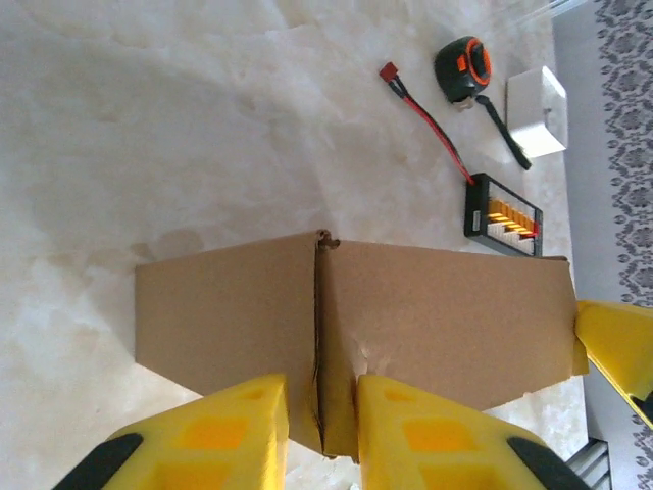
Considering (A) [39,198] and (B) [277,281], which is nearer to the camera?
(B) [277,281]

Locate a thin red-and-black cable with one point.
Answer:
[429, 123]

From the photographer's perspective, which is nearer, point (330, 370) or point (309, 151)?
point (330, 370)

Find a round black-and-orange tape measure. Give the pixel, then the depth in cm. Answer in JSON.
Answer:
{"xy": [464, 66], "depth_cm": 37.1}

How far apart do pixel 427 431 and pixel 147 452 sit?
0.046m

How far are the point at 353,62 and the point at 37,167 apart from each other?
0.786ft

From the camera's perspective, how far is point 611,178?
2.028 feet

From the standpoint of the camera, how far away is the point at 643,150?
58.9 centimetres

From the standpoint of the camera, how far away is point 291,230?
27.2 centimetres

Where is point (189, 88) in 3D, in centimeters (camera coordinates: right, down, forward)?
(-7.6, -9.4, 23.3)

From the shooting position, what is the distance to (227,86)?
249mm

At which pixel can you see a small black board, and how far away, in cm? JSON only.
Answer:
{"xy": [502, 214], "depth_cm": 40.8}

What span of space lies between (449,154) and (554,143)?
0.582ft

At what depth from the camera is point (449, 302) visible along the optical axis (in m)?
0.123

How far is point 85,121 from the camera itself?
0.198 meters

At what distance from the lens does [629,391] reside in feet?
0.500

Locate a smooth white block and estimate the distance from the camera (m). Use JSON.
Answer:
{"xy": [538, 111], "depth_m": 0.460}

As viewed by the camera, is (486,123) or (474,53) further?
(486,123)

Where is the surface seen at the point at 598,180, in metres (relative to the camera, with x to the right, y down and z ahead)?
(0.443, -0.108, 0.631)

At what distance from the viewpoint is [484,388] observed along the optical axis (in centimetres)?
12.9

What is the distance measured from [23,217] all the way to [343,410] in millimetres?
172
